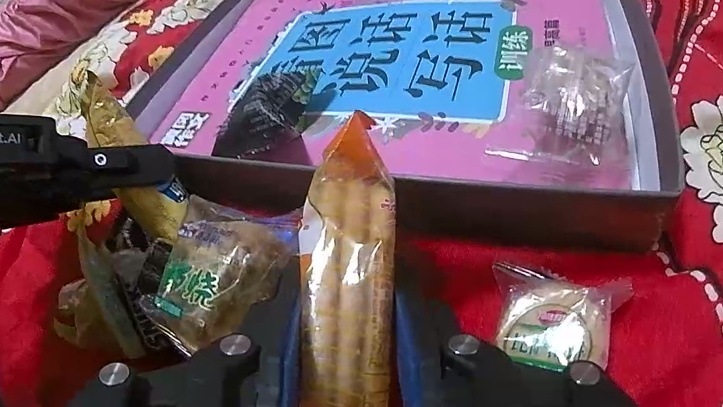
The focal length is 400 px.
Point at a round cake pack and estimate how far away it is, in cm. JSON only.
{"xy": [552, 322], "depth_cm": 9.9}
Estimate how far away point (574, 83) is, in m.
0.130
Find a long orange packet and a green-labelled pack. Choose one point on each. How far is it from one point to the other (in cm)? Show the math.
Long orange packet: at (348, 283), depth ≈ 9.7 cm
Green-labelled pack: at (204, 269), depth ≈ 12.3 cm
Offset across the image ≈ 4.8 cm
Depth offset = 12.3 − 9.7 = 2.6 cm
Total distance = √(offset across the image² + depth offset²) = √(4.8² + 2.6²) = 5.5 cm
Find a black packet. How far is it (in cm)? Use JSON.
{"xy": [270, 105], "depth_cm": 18.9}
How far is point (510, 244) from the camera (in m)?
0.133
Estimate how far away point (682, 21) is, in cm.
16.7
